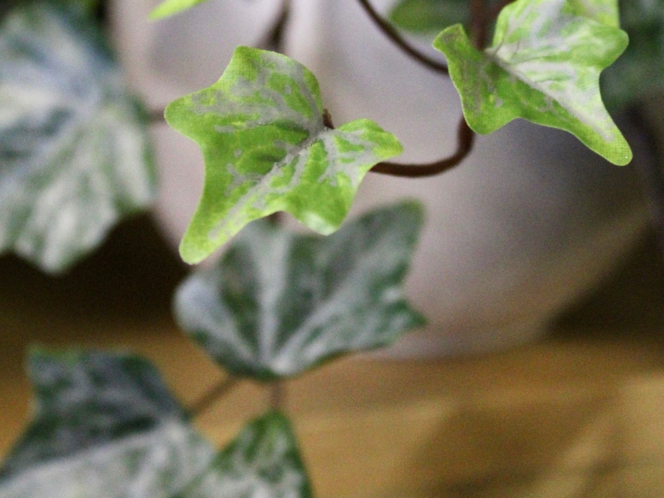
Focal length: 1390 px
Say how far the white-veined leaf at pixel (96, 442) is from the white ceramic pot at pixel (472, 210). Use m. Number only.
0.096

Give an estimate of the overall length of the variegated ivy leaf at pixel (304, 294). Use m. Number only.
0.050

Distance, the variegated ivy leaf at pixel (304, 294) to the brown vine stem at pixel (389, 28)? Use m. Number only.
0.087

